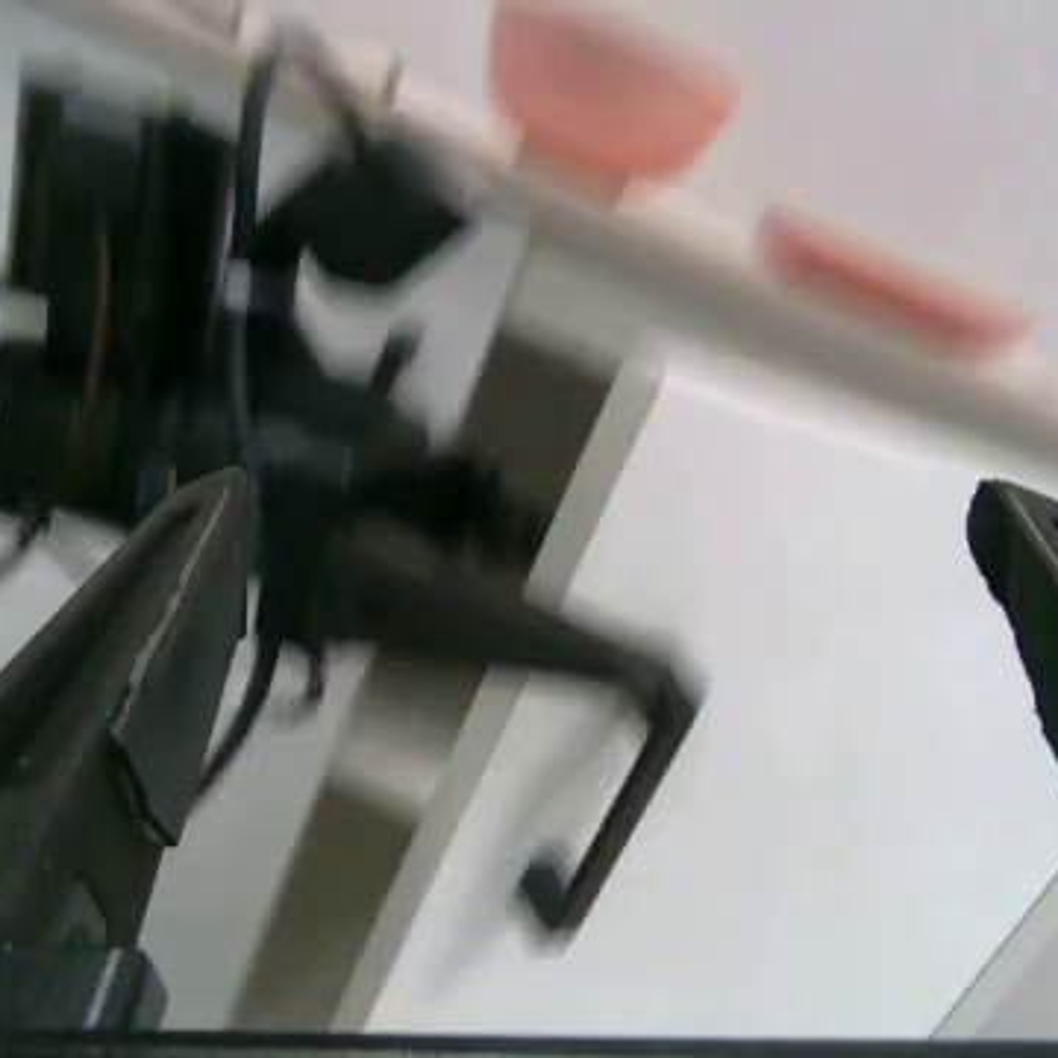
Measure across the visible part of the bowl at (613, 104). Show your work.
Physical span ≈ 12.5 cm
Edge pixels: (493, 50), (704, 146)
Span in the image = sqrt((704 - 493)^2 + (146 - 50)^2) = 232 px
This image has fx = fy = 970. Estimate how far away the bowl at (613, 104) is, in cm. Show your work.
Distance = focal length * physical span / span in the image = 970 * 12.5 / 232 = 52.3 cm
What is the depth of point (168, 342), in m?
0.250
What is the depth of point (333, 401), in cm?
26.5
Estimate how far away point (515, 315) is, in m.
0.489
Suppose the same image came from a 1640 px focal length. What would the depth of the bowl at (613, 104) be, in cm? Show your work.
Distance = focal length * physical span / span in the image = 1640 * 12.5 / 232 = 88.4 cm
